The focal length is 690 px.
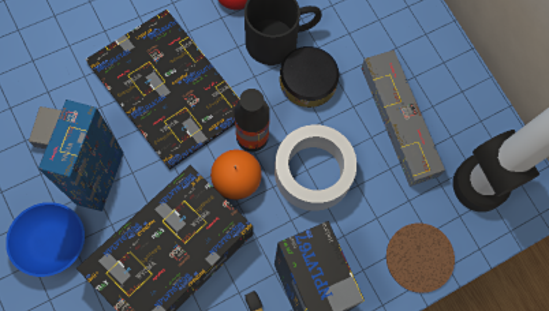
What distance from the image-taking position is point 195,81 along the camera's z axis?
1.005 m

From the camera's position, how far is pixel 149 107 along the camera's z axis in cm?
99.1

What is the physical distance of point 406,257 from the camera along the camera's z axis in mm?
945

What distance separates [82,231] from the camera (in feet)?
3.025

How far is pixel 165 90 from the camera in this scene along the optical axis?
3.279 ft

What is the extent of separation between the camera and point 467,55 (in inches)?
41.09

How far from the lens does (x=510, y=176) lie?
0.840 meters

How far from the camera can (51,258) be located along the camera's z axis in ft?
3.067

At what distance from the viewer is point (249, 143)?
955 millimetres
